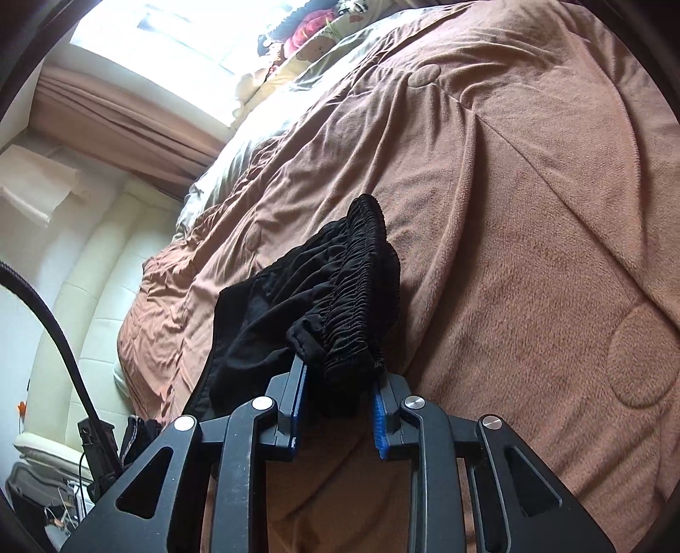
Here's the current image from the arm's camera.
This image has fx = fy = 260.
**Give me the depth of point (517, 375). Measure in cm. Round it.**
11 cm

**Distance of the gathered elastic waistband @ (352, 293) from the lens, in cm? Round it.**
11 cm

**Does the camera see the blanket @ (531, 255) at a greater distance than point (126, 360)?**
nope

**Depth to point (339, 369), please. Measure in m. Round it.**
0.09 m

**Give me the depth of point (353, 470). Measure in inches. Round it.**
6 in

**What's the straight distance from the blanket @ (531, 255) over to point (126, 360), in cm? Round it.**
111 cm

